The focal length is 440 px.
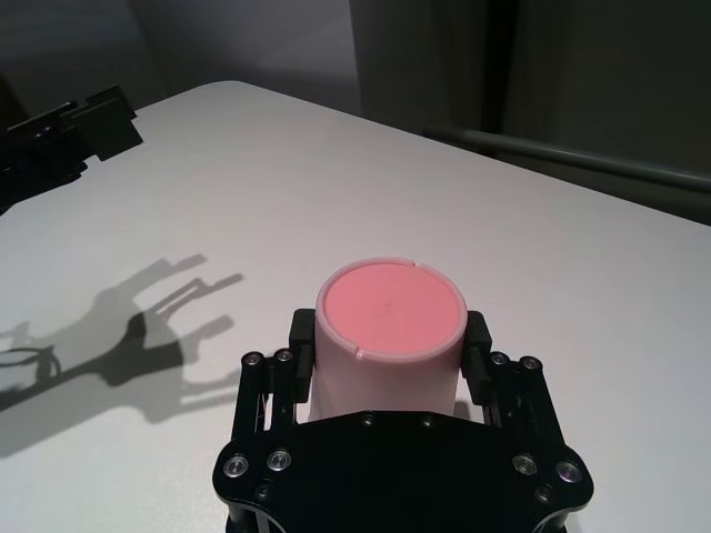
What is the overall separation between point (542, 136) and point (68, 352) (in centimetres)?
85.1

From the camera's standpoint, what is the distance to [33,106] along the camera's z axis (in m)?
0.865

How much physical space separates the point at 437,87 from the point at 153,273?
0.592 meters

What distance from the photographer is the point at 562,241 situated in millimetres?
320

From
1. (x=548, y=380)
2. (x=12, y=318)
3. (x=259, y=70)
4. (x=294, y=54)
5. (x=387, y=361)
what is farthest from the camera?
(x=259, y=70)

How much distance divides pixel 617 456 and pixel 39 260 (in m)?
0.410

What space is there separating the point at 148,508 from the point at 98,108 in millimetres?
174

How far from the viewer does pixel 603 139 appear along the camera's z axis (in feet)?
2.502

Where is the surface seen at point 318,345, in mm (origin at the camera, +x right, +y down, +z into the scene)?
(-15, 27, 161)

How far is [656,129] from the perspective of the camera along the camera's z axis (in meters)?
0.696

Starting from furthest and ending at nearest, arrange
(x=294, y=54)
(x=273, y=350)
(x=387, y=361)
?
(x=294, y=54)
(x=273, y=350)
(x=387, y=361)

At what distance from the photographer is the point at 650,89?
66.9 centimetres

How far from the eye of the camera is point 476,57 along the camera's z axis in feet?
2.662

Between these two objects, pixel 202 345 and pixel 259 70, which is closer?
pixel 202 345

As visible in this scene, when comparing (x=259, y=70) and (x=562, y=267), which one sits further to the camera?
(x=259, y=70)

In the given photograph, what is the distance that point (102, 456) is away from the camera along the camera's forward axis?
21.8 cm

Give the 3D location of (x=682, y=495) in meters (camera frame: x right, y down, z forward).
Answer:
(0.142, 0.098, 0.190)

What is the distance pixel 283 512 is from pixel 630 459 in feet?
0.601

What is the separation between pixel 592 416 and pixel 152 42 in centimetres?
95.9

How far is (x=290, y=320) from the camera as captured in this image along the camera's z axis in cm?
28.0

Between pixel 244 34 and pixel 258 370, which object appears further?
pixel 244 34

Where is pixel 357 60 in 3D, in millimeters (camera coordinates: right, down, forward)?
(-1, -267, 552)

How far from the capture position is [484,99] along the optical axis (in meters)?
0.898
